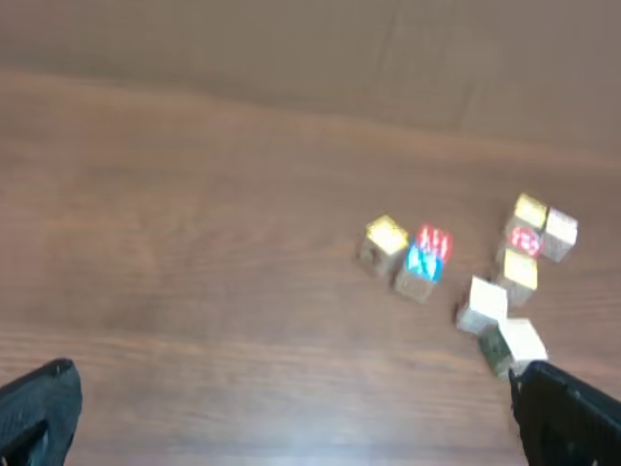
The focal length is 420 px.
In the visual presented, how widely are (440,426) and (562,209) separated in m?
0.361

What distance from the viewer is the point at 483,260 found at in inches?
17.14

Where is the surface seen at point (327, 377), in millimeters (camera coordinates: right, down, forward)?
(13, 106, 310)

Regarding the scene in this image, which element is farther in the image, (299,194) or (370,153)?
(370,153)

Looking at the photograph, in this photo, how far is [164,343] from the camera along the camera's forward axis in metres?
0.302

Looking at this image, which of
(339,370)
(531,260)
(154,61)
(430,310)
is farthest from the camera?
(154,61)

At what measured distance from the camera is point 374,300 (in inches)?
14.58

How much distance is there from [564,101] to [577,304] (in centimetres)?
35.5

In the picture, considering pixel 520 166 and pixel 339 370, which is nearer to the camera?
pixel 339 370

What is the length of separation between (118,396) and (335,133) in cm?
40.4

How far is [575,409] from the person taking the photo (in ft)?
0.252

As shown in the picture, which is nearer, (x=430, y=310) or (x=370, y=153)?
(x=430, y=310)

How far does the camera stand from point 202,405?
27.6 centimetres

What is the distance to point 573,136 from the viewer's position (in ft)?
2.204

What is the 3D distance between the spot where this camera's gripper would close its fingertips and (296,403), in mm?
214

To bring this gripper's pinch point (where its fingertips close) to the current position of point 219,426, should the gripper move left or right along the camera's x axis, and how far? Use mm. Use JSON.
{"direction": "left", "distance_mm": 54}

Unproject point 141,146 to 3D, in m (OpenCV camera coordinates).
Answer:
(-0.186, -0.095, 0.455)

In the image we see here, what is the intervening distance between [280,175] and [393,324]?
0.682 feet

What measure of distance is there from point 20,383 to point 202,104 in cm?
51.5

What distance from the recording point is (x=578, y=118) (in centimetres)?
65.0

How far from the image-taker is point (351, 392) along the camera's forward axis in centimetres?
30.5

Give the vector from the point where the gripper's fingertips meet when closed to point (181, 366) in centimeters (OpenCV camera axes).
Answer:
(-8.6, 6.1, 19.8)

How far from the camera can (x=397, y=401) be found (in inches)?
12.12

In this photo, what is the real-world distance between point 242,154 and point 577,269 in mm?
385

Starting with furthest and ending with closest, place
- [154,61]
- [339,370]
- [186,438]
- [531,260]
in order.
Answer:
[154,61] > [531,260] > [339,370] > [186,438]

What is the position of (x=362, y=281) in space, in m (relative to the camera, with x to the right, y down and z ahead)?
(0.047, 0.044, 0.384)

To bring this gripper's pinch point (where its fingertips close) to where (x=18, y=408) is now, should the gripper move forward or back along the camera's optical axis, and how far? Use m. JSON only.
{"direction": "back", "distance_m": 0.024}
